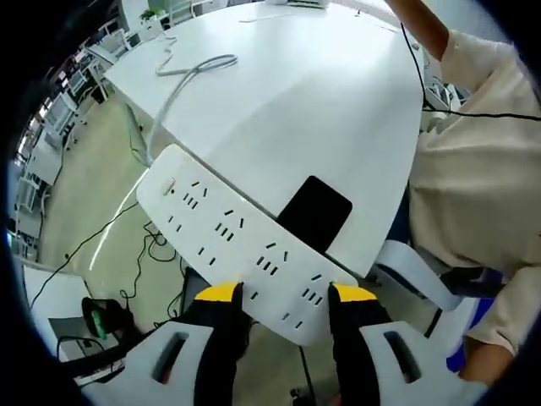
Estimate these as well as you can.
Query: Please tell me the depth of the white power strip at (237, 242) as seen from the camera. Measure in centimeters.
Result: 13.0 cm from the camera.
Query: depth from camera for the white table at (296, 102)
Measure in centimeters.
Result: Roughly 19.6 cm.
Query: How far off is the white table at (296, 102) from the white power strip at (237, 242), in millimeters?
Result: I'd say 175 mm.
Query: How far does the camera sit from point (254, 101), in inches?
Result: Depth: 7.6 in.
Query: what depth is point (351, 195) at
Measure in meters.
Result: Roughly 0.161 m from the viewpoint.
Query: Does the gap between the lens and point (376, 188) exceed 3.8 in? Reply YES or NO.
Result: YES
